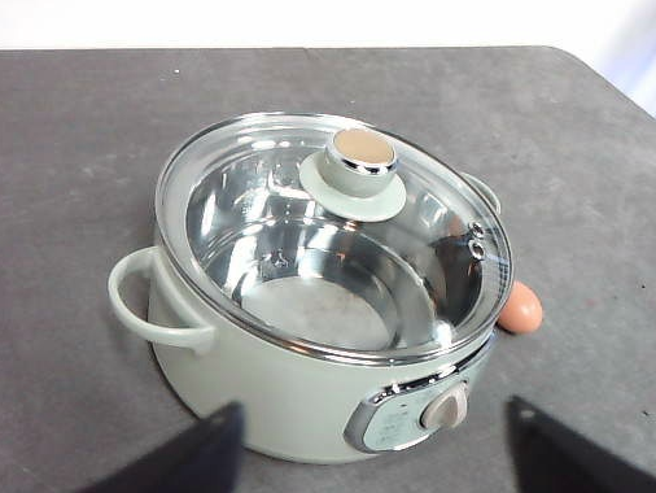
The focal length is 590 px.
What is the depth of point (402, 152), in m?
0.470
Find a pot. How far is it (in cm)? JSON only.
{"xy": [327, 266], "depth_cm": 50.0}
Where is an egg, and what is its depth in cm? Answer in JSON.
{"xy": [523, 312], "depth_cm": 54.1}
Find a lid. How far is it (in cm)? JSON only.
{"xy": [320, 230], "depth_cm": 47.8}
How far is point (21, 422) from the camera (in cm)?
38.1
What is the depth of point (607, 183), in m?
0.801
